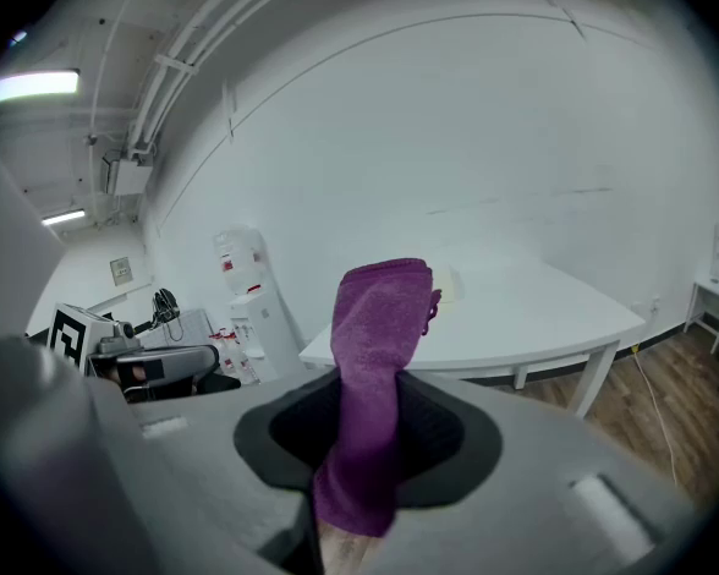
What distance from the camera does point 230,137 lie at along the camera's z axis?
1.07 meters

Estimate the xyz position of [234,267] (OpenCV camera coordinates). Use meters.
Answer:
(-0.853, -0.131, 1.117)

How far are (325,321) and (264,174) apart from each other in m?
1.11

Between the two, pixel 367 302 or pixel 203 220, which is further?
pixel 203 220

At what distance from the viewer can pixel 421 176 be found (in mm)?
763

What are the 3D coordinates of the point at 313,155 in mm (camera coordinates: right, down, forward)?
(-268, -758, 911)

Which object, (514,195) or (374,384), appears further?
(514,195)

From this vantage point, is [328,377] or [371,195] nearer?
[328,377]

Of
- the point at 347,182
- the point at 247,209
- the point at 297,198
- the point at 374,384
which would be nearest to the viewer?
the point at 374,384

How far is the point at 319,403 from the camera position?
0.274ft

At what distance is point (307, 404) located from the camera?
0.08 meters

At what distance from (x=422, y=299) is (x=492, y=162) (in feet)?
3.11

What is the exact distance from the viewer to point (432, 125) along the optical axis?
65.5 cm

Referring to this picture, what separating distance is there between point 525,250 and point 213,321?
117.45 inches

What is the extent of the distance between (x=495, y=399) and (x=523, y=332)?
1.491 ft

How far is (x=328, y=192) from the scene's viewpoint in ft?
3.13

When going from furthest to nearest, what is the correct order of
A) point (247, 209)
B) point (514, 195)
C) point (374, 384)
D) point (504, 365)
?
point (247, 209)
point (514, 195)
point (504, 365)
point (374, 384)

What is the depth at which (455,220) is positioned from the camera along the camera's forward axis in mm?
775

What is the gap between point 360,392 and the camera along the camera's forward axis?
9.4 centimetres

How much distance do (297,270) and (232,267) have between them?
0.46 meters

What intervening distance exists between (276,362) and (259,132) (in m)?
1.67

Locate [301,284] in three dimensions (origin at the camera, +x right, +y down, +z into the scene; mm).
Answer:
(-398, -20, 1236)

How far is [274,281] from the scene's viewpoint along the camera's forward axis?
4.359 ft
